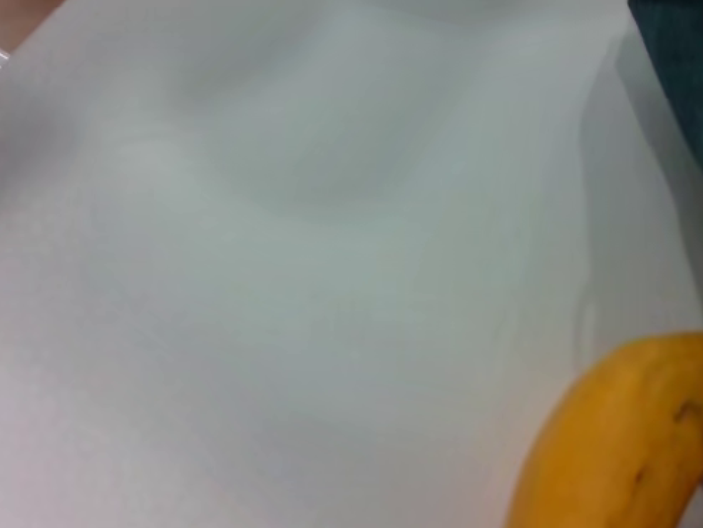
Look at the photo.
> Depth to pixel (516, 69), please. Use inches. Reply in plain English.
The distance from the camera to pixel (516, 69) is 9.7 in.
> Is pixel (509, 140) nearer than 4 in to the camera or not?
No.
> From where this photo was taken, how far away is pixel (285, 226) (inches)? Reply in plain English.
The distance from the camera to pixel (285, 226) is 9.0 in.
